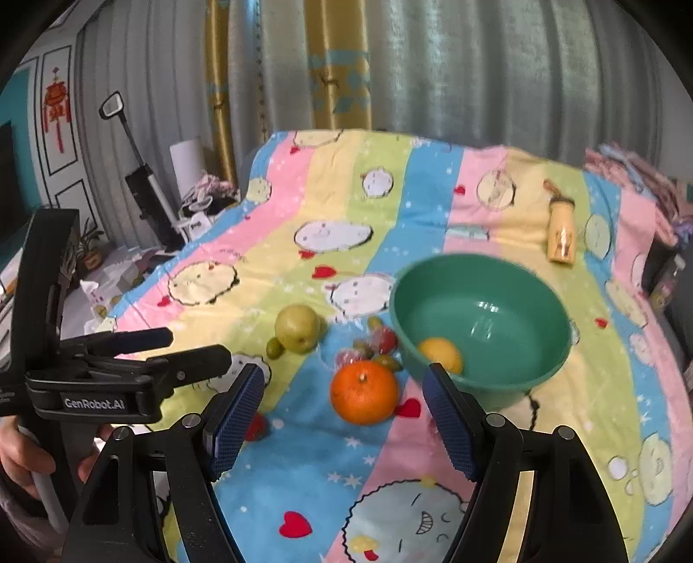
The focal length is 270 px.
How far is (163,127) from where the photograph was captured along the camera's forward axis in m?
1.00

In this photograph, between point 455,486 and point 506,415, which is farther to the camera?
point 506,415

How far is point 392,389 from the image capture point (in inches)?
8.93

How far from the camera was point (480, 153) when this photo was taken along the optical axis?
492mm

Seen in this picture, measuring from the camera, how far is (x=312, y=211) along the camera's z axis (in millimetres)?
650

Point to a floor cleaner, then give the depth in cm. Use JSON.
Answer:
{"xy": [143, 190], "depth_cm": 101.3}

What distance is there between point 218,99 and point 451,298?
1.26 m

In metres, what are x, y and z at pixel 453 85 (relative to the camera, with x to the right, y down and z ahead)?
(0.396, -0.765, 0.681)

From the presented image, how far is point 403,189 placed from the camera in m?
0.57

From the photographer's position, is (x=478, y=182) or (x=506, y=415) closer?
(x=506, y=415)

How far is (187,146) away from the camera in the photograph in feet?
2.99

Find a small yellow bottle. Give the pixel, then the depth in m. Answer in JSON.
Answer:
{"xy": [561, 236], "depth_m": 0.398}

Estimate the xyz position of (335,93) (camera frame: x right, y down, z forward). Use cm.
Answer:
(-3.2, -76.3, 79.6)

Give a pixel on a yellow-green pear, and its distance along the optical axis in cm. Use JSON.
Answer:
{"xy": [298, 328], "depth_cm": 29.7}

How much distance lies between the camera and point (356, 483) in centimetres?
18.6

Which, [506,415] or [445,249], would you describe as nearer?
[506,415]

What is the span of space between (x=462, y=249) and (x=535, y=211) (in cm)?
21.6

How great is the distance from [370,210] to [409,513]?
597 mm

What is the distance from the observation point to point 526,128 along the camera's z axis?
2.253ft

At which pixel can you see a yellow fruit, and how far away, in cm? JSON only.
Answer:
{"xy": [441, 354], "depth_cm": 24.2}

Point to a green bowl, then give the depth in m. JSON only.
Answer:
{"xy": [498, 290], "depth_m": 0.320}

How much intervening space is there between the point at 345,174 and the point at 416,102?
1.675 ft

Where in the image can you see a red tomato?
(256, 426)
